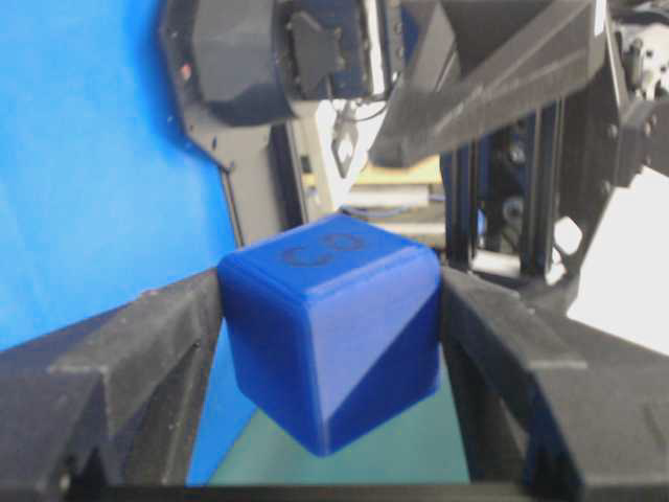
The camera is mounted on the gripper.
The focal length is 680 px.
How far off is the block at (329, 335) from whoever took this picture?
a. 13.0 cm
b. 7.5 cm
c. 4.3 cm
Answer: a. 13.0 cm
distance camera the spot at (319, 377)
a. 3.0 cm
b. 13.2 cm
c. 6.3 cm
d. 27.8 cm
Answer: b. 13.2 cm
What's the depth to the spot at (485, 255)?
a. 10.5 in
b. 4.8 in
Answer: a. 10.5 in
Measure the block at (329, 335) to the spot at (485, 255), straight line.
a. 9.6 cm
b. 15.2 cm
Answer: b. 15.2 cm
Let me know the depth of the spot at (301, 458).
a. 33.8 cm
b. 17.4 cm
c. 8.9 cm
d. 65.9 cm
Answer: d. 65.9 cm
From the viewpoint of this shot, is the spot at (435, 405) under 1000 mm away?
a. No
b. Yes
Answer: b. Yes
